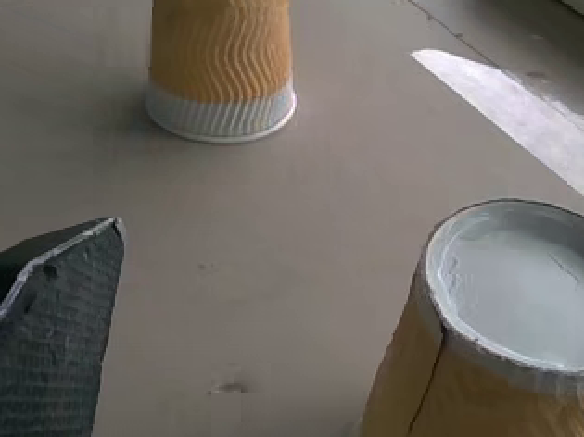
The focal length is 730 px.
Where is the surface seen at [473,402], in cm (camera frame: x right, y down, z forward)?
(3.8, 3.8, 15.4)

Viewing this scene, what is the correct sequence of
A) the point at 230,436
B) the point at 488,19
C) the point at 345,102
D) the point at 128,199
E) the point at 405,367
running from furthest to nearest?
1. the point at 488,19
2. the point at 345,102
3. the point at 128,199
4. the point at 230,436
5. the point at 405,367

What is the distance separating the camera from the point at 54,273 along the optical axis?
0.08 metres

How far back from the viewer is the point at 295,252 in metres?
0.28

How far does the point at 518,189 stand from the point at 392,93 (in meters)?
0.09

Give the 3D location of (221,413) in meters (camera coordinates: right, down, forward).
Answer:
(-0.021, 0.058, 0.223)

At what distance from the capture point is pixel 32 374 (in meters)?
0.07

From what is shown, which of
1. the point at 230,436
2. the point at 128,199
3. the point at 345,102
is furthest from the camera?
the point at 345,102

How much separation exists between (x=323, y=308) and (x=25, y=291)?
188 mm

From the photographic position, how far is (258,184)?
0.31 metres

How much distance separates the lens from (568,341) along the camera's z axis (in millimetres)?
146

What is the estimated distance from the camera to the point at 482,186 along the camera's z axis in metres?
0.31

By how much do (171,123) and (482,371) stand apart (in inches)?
8.59

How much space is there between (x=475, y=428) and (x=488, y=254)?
0.124ft

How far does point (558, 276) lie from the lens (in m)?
0.16

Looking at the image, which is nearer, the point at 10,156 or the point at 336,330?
the point at 336,330

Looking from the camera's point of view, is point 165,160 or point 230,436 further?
point 165,160

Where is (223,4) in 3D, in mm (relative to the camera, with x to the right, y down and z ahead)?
(-28, -87, 291)

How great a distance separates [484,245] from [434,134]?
0.596 ft

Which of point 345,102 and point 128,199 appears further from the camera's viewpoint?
point 345,102

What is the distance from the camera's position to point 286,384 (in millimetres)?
232

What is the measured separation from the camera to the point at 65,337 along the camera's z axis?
8.2 cm

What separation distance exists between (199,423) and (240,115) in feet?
0.47
